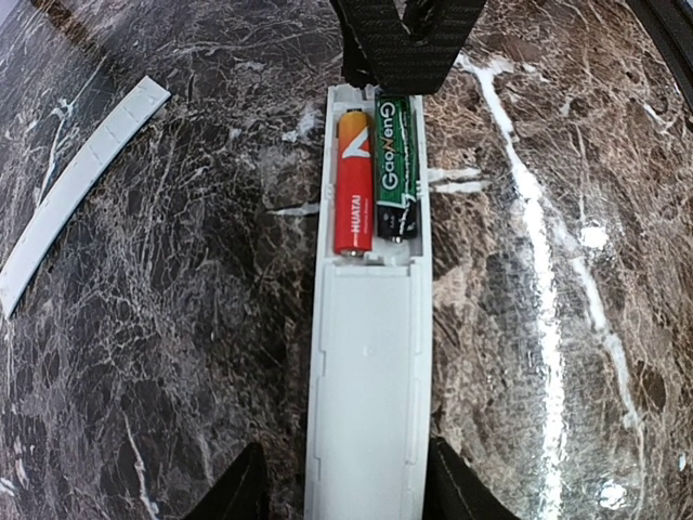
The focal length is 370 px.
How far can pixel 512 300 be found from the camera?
10.2 cm

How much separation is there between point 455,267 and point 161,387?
0.108m

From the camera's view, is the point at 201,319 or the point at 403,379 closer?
the point at 403,379

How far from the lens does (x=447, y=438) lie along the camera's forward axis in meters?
0.096

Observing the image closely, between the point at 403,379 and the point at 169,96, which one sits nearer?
the point at 403,379

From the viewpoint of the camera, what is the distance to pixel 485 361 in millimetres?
99

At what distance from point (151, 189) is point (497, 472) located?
0.538ft

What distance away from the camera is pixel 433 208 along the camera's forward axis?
0.374 ft

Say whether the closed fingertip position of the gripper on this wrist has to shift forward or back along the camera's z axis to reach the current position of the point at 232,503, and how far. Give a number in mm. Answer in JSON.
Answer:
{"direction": "back", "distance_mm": 30}

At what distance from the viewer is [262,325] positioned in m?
0.116

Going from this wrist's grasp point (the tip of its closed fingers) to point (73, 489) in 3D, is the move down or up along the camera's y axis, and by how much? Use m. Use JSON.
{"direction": "down", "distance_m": 0.047}

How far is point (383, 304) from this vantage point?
8.7 cm

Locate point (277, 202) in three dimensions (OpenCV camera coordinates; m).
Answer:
(-0.021, -0.021, 0.126)

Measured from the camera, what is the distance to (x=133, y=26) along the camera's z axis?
0.617 feet

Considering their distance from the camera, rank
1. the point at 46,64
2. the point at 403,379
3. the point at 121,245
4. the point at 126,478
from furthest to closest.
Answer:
the point at 46,64 → the point at 121,245 → the point at 126,478 → the point at 403,379

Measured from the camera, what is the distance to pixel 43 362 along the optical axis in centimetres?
13.3

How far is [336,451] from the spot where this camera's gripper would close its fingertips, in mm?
18

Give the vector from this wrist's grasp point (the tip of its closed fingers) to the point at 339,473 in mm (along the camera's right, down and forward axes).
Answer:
(-2, -5, -16)

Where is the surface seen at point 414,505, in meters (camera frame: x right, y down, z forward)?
(0.018, 0.057, 0.073)

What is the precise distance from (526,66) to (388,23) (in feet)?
0.283

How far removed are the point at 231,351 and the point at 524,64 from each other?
6.06 inches

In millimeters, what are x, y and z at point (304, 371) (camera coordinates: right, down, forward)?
(-10, 33, 109)

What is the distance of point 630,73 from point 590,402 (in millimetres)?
134

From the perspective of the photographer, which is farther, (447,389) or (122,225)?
(122,225)

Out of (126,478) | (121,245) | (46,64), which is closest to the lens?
(126,478)

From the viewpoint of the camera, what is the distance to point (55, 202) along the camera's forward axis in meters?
0.153

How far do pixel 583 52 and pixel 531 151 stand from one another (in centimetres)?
6.5
